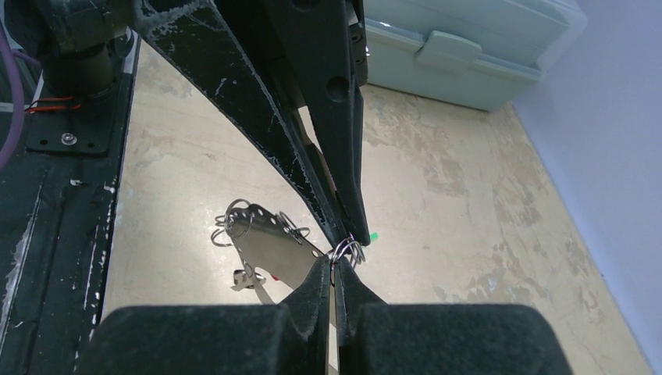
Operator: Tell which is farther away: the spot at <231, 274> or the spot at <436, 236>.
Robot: The spot at <436, 236>.
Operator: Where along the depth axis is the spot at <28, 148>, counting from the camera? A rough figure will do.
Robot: 34 cm.
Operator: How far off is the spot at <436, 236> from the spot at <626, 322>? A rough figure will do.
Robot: 35 cm.
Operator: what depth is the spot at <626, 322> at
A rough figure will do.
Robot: 53 cm.
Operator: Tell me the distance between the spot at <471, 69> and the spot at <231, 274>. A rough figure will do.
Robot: 48 cm.
